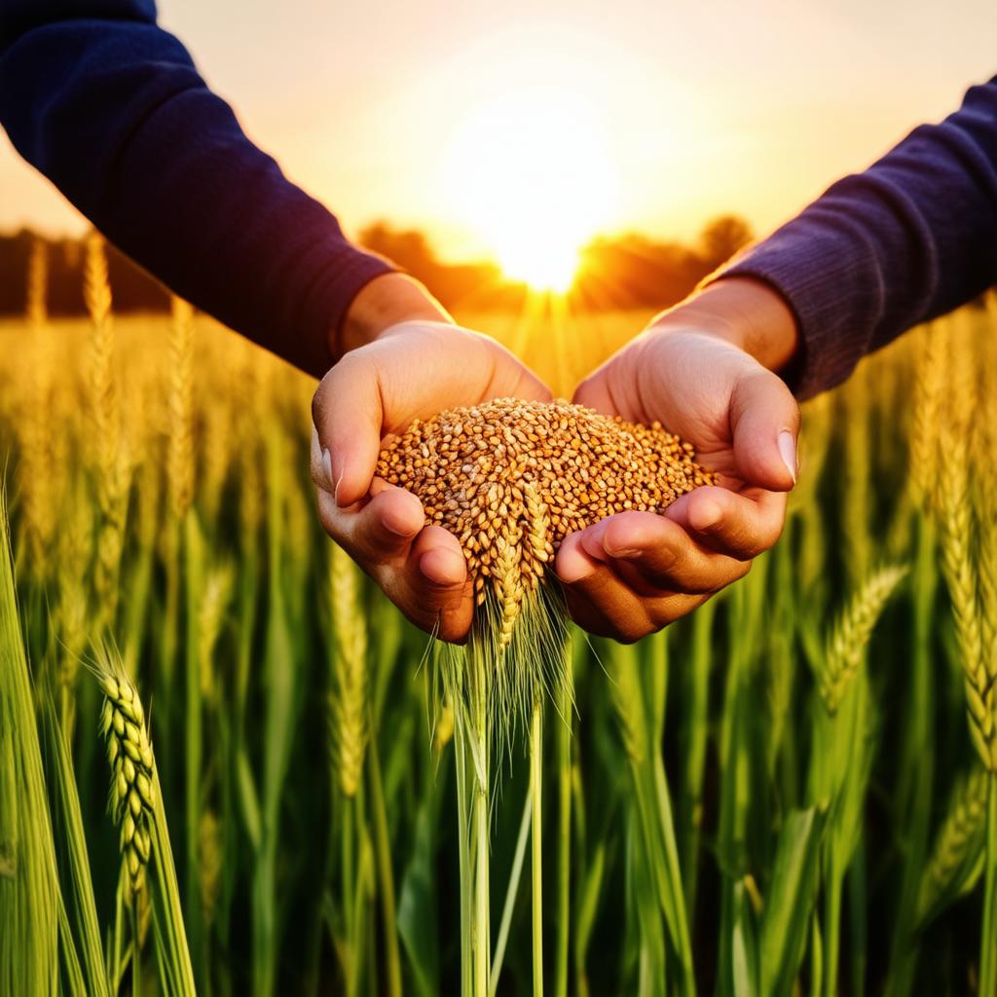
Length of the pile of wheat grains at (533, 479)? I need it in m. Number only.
0.129
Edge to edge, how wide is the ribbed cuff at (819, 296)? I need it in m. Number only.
0.082
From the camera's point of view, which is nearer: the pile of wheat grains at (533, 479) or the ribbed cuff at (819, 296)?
pile of wheat grains
